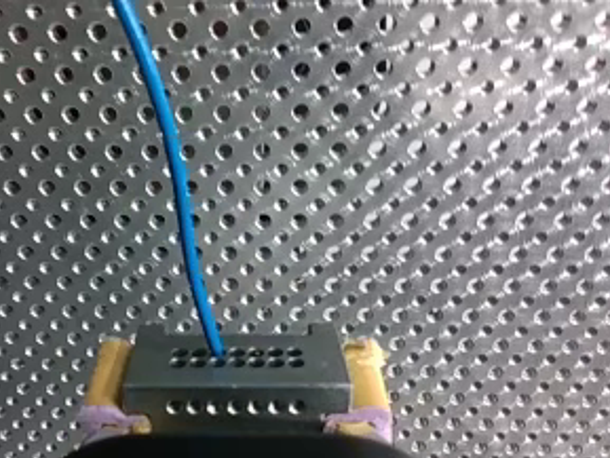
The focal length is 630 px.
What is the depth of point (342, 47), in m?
0.309
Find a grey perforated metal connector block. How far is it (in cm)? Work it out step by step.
Pixel: (267, 389)
Endpoints: (125, 379), (349, 379)
Size in pixels = 349 - 125 = 224 px
True size ~ 3.9 cm
Depth = focal length * true size / size in pixels = 630 * 3.9 / 224 = 11.0 cm
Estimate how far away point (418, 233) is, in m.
0.350
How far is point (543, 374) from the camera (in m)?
0.386
